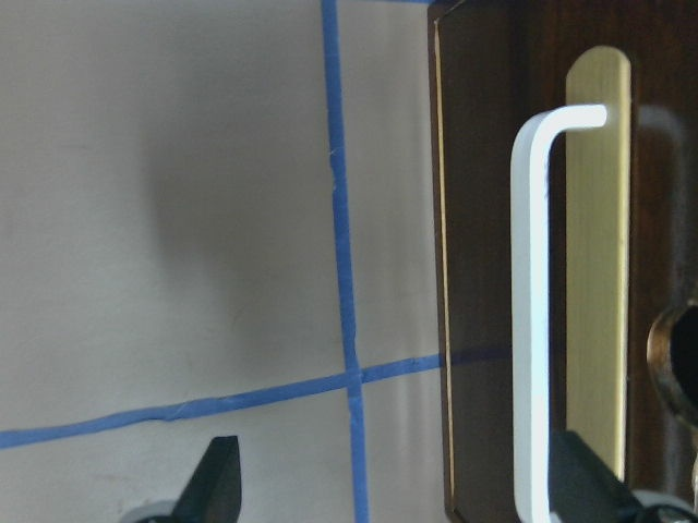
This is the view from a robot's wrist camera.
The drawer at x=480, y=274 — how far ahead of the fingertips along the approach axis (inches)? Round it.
About 5 in
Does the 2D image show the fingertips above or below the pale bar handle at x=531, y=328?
Below
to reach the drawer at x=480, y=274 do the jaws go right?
Yep
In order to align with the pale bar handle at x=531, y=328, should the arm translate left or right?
Right
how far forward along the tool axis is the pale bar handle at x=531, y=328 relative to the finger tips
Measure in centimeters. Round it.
About 3 cm
